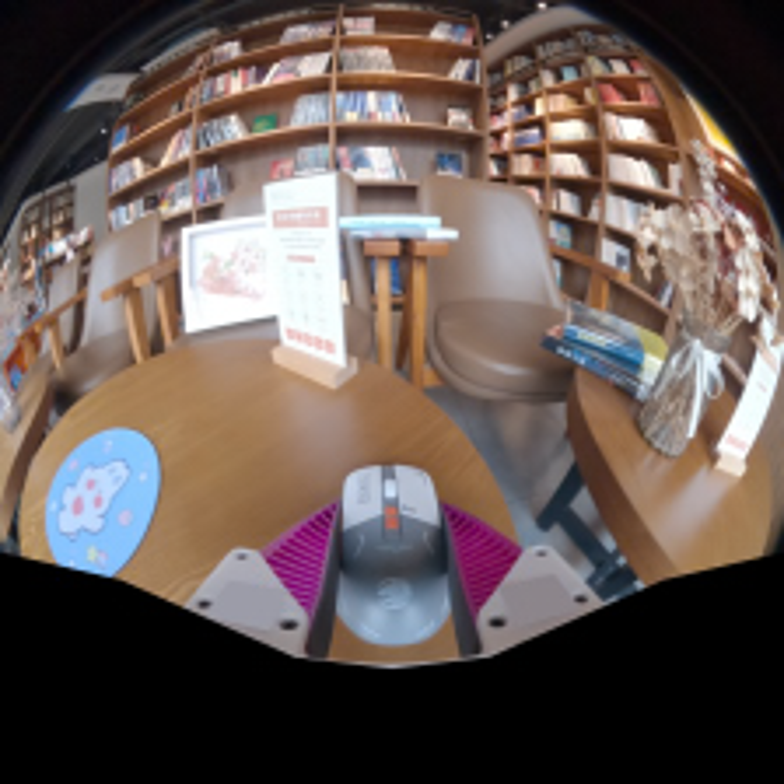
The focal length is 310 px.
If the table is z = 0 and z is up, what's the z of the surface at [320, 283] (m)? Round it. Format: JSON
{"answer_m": 0.11}
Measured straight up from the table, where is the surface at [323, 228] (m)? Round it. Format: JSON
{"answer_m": 0.16}
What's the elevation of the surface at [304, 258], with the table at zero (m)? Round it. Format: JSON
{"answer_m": 0.13}
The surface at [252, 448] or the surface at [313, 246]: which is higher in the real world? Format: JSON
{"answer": "surface at [313, 246]"}
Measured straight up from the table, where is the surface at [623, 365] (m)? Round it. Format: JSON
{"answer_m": 0.02}
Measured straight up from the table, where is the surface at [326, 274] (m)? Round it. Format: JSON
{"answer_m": 0.12}
